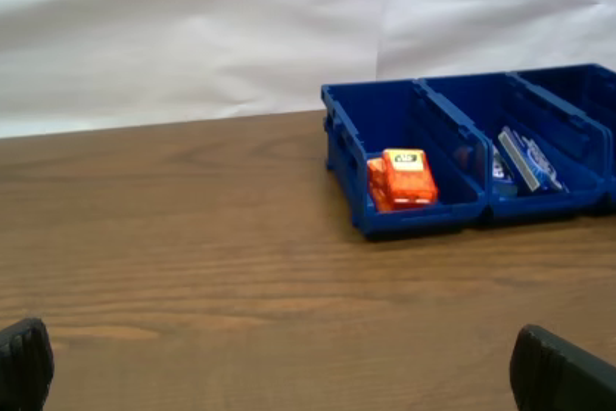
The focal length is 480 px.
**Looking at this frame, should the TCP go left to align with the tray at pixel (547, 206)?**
No

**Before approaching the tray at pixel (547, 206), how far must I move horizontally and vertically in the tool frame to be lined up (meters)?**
You'd move 0.206m to the right and 0.120m down.

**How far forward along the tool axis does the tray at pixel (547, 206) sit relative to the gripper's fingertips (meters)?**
Something like 0.277m.

